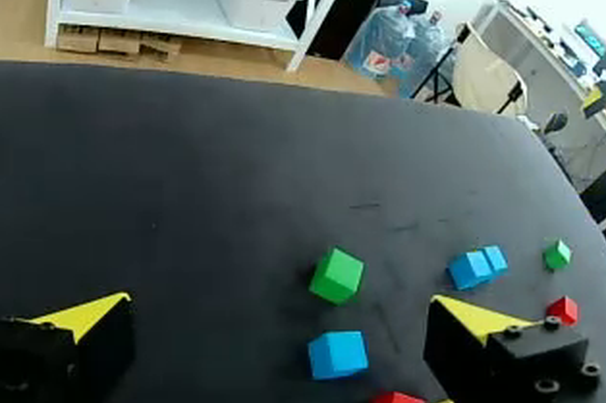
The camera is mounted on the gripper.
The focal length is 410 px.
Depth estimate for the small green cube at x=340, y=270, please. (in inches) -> The small green cube at x=340, y=270 has a depth from the camera of 12.2 inches.
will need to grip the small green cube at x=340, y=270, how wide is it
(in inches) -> Side to side, the width of the small green cube at x=340, y=270 is about 1.5 inches.
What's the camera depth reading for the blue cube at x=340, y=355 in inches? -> The range from the camera to the blue cube at x=340, y=355 is 10.1 inches.
